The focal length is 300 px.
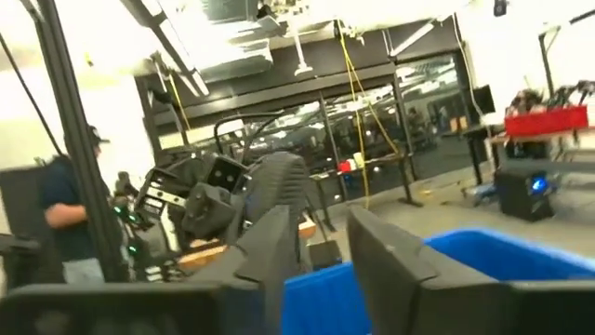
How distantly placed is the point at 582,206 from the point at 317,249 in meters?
2.837

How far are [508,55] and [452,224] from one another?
296.7 centimetres

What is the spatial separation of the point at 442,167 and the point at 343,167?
2.078 meters

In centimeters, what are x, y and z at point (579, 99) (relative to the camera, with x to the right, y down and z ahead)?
(289.9, -67.7, 306.6)

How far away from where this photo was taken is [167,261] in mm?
1791

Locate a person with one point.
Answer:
(70,223)

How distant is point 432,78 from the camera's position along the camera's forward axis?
5408 mm

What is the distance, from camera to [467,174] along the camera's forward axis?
17.226ft

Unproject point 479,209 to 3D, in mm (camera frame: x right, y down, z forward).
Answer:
(2268, 546, 3718)

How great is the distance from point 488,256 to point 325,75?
5.135 m

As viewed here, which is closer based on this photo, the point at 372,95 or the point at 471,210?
the point at 471,210

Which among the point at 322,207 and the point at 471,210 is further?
the point at 322,207

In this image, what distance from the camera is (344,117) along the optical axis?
5.380 metres

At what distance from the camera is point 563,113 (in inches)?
113.29

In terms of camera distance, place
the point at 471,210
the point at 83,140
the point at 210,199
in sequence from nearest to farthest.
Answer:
the point at 210,199, the point at 83,140, the point at 471,210

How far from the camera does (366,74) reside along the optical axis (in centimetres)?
537.9

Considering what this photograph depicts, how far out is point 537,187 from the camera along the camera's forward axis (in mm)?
2988

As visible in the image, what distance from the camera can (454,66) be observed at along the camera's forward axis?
541.0 centimetres
